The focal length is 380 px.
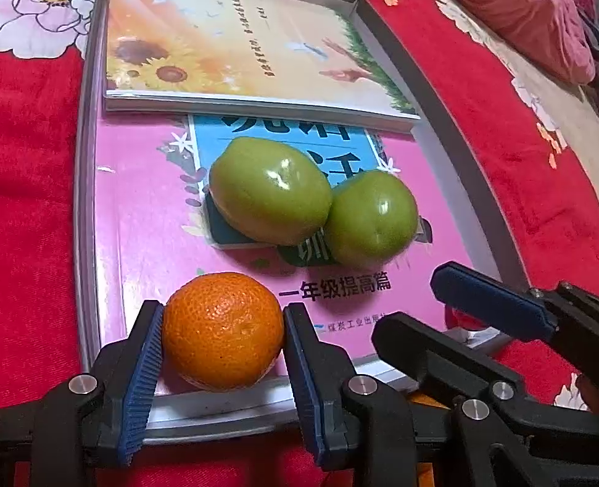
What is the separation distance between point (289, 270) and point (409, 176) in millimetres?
117

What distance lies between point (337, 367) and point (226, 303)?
0.037 meters

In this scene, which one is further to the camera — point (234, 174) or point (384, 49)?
point (384, 49)

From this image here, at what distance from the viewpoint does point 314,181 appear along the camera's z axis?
5.94 inches

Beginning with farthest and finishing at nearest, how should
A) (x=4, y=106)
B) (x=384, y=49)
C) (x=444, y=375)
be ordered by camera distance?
(x=384, y=49), (x=4, y=106), (x=444, y=375)

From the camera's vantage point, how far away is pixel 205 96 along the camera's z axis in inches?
6.87

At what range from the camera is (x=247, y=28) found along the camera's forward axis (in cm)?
22.7

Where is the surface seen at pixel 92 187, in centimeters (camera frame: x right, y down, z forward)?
(-8.4, -2.2, 13.8)

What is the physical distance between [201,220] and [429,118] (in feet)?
0.622

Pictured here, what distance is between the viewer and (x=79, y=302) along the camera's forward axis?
0.309 ft

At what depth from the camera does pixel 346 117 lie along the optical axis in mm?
226

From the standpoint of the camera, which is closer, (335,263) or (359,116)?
(335,263)

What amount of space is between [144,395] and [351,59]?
262 mm

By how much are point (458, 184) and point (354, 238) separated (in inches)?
5.41

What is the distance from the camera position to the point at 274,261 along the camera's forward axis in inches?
6.51

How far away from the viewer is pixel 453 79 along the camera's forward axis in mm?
330

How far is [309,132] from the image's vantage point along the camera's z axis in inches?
8.33

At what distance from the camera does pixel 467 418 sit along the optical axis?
73mm

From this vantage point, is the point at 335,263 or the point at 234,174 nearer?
the point at 234,174

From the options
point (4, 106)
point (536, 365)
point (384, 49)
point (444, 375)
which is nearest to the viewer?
point (444, 375)

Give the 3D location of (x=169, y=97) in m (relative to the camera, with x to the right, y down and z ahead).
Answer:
(-0.060, -0.070, 0.164)

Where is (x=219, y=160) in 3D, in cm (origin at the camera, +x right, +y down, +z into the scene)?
(-3.2, -3.3, 14.7)

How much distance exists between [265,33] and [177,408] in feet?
0.761
